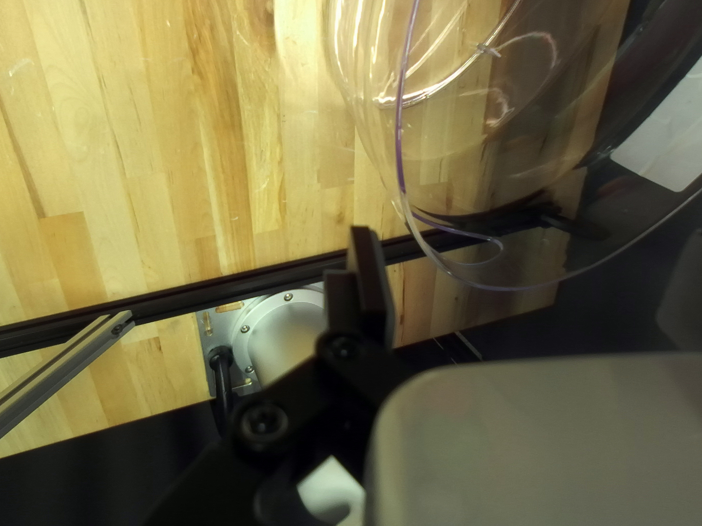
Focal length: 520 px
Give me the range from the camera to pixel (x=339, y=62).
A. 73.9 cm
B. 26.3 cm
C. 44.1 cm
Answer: C
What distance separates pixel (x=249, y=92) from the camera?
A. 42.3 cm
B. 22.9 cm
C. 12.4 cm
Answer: A
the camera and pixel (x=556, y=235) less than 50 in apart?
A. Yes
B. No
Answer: A
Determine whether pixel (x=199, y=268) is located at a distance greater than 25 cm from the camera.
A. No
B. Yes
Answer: B
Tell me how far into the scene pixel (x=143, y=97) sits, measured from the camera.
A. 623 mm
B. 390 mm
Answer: B
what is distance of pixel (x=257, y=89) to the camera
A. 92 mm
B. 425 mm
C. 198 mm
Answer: B
